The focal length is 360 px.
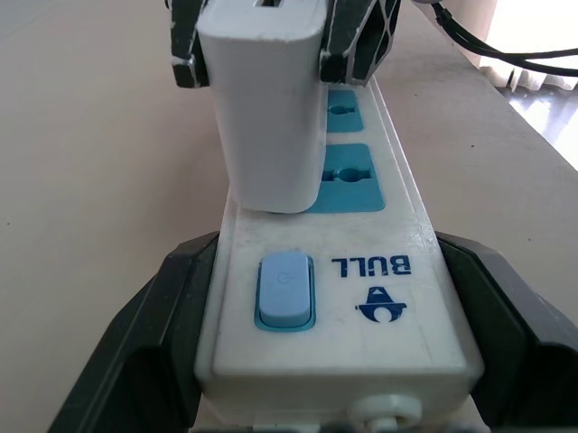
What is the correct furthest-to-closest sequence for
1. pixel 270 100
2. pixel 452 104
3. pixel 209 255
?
1. pixel 452 104
2. pixel 209 255
3. pixel 270 100

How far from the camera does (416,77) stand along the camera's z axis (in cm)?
22.8

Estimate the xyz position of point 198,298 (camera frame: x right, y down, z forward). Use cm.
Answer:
(-1.9, 1.7, 7.6)

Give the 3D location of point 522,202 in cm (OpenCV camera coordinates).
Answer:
(9.6, -0.6, 14.5)

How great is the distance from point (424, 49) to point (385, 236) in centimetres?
22.4

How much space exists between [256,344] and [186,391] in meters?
0.015

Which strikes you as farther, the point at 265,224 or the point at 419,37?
the point at 419,37

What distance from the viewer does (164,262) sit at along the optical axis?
0.263 ft

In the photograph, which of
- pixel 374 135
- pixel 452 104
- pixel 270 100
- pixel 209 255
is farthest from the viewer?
pixel 452 104

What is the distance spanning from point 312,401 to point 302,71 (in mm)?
64

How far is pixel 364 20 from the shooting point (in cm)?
6.1

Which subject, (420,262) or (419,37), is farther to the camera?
(419,37)

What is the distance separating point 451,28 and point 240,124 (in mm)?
249

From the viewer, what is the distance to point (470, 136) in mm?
180

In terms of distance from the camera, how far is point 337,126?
0.428 feet

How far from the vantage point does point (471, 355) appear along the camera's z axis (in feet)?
0.223

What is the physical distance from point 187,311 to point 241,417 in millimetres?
28

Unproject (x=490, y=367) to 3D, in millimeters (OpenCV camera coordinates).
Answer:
(39, 29, 67)

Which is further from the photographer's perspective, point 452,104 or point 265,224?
point 452,104

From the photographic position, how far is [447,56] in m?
0.248

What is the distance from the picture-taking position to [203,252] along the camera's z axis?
3.38 inches

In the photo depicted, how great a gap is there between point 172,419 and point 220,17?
73 millimetres

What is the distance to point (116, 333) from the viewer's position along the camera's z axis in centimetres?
6.3
